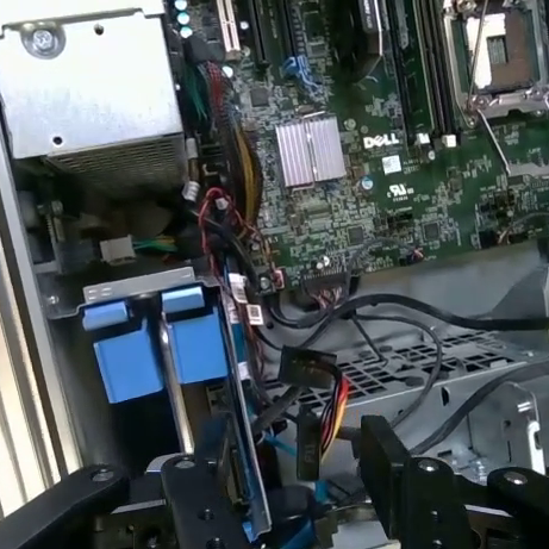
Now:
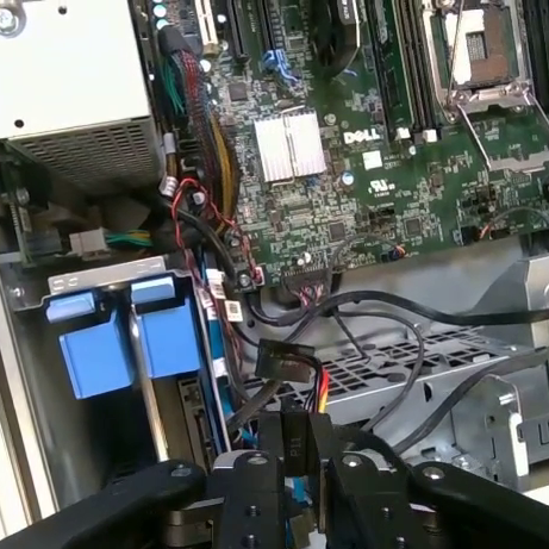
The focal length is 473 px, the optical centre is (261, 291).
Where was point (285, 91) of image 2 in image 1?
[305, 96]
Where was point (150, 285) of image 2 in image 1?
[181, 295]
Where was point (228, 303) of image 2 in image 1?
[249, 306]
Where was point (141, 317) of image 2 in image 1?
[171, 325]
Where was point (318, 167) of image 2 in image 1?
[338, 172]
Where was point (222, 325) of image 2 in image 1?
[244, 329]
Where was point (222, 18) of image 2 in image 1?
[244, 25]
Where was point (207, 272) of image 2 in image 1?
[230, 276]
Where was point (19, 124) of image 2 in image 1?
[58, 141]
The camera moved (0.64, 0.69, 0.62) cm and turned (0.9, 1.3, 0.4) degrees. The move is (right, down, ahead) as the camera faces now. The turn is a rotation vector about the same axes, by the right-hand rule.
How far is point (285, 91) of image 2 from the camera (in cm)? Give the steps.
Match in image 1: (305, 96)
Lens distortion: small
Corrected for the turn = (305, 96) rotated by (-0.9, -1.3, -0.4) degrees = (293, 105)
Parallax in y = 105 − 91 = 14 px
Pixels from centre = 105 − 291 = -186 px
Depth = (focal length × move down − pixels from centre × move ahead) / parallax = (473 × 0.69 − (-186) × 0.62) / 14 = (326.37 − (-115.32)) / 14 = 441.69 / 14 = 31.5 cm
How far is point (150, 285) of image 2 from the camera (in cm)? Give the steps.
Match in image 1: (181, 295)
Lens distortion: small
Corrected for the turn = (181, 295) rotated by (-0.9, -1.3, -0.4) degrees = (170, 303)
Parallax in x = 170 − 150 = 20 px
Pixels from centre = 170 − 261 = -91 px
Depth = (focal length × move right − pixels from centre × move ahead) / parallax = (473 × 0.64 − (-91) × 0.62) / 20 = (302.72 − (-56.42)) / 20 = 359.14 / 20 = 18.0 cm
